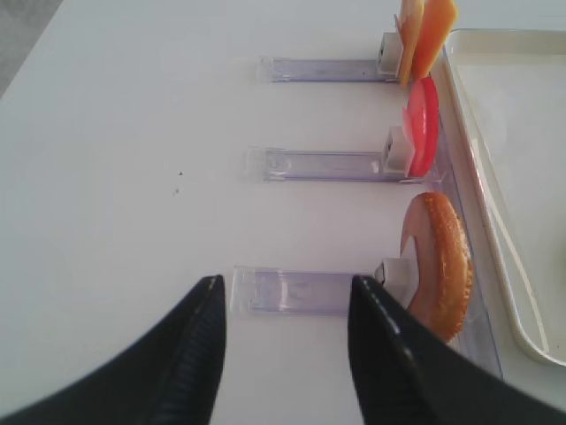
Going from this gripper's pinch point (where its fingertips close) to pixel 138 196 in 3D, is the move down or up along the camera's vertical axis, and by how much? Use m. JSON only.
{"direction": "up", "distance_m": 0.025}

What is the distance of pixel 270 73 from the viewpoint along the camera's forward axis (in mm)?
483

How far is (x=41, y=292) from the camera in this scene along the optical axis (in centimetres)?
33.8

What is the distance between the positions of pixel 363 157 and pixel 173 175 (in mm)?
178

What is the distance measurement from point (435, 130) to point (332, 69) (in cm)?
18.8

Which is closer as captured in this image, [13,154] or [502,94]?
[13,154]

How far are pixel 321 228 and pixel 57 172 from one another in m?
0.250

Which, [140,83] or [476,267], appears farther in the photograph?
[140,83]

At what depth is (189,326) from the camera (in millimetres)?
88

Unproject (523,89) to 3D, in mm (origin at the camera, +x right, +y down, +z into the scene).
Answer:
(250, -108, 456)

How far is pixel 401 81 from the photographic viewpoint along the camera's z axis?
45.7 centimetres

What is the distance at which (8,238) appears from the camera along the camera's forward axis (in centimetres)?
36.6

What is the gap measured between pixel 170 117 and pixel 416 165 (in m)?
0.248

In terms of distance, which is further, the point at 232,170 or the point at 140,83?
the point at 140,83

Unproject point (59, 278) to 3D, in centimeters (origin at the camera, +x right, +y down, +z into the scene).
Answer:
(-17.7, 6.7, 34.4)

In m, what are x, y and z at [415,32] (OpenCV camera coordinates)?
(0.123, -0.151, 0.410)

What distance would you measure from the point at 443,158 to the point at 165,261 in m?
0.265

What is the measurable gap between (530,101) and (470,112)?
0.214 ft

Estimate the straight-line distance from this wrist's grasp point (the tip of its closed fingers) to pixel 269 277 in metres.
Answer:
0.223

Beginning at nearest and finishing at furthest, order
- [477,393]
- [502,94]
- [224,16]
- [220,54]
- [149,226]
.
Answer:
1. [477,393]
2. [149,226]
3. [502,94]
4. [220,54]
5. [224,16]

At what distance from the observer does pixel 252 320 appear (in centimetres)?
32.1

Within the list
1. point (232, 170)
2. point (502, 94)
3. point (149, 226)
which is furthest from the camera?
point (502, 94)

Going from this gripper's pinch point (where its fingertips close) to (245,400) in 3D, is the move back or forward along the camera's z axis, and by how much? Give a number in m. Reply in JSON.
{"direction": "forward", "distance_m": 0.168}

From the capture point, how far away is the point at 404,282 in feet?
0.951

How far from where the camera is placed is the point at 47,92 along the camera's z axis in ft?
1.544

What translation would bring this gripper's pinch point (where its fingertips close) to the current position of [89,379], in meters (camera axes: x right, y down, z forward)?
(-0.032, 0.002, -0.051)

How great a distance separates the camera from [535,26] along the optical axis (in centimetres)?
51.6
